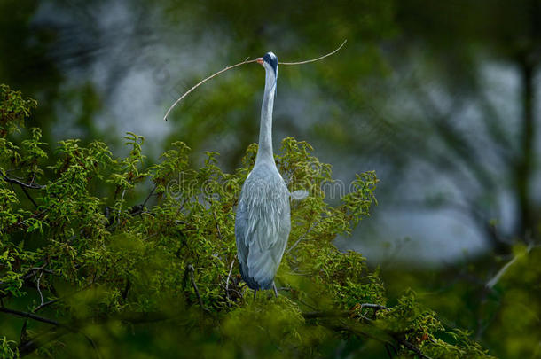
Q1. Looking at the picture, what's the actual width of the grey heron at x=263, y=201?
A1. about 0.16 metres

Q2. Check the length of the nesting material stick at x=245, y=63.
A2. about 0.66 metres

